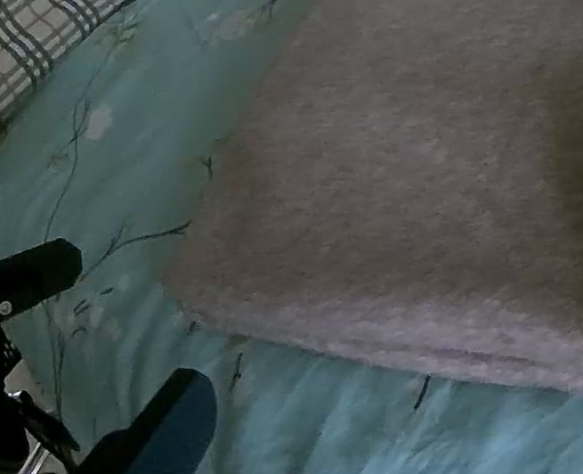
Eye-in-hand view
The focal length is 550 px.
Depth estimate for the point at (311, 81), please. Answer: about 0.260m
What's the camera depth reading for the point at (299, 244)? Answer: about 0.213m
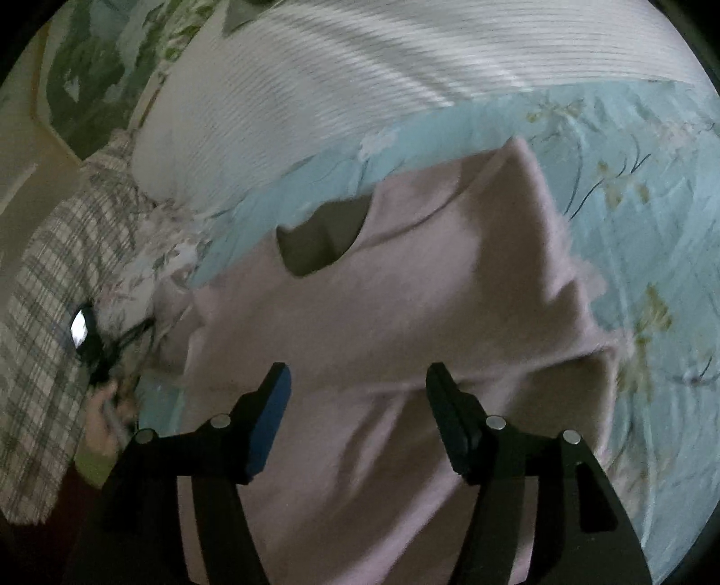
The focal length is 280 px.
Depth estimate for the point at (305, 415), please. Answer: about 0.206m
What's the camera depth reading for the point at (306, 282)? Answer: about 0.295m
